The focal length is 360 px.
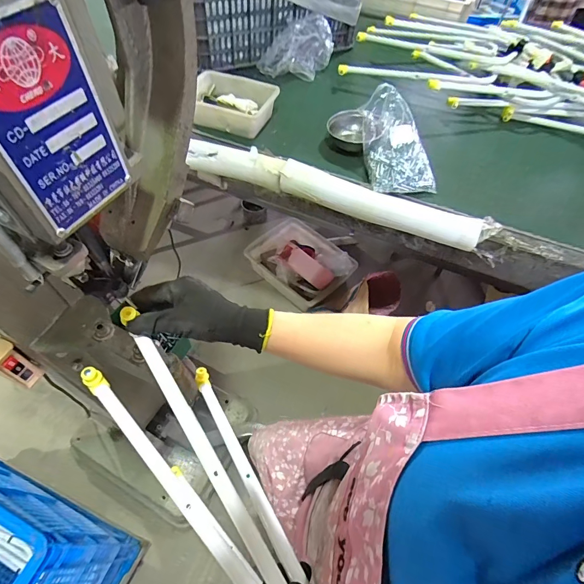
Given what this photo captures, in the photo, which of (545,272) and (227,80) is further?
(227,80)

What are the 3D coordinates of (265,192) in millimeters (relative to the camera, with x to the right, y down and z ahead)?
(-74, -266, 1003)

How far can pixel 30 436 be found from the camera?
4.327 feet

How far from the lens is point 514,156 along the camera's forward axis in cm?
107.4

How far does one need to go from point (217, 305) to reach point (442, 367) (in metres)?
0.241

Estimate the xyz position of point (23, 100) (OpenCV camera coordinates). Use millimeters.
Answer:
(-139, -98, 192)

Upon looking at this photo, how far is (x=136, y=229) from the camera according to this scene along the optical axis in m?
0.330

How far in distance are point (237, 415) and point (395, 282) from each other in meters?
0.839

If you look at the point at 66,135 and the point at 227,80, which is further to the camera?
the point at 227,80

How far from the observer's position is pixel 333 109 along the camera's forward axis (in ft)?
4.107

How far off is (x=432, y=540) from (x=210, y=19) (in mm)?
1354

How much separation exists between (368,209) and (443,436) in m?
0.726

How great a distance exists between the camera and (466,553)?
17.1 cm

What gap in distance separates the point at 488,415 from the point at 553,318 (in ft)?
0.260

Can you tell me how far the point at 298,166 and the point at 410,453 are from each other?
0.825 m

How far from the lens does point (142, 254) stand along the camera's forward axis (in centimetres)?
33.7

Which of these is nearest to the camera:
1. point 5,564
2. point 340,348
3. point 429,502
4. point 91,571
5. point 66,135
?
point 429,502

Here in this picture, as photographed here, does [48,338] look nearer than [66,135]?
No

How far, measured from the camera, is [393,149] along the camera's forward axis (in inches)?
36.90

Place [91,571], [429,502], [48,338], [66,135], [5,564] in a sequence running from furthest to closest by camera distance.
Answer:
[5,564]
[91,571]
[48,338]
[66,135]
[429,502]

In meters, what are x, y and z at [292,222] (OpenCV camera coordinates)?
(0.002, -0.370, 1.995)

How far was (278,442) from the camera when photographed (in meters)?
0.691

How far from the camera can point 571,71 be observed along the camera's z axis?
1.335 m
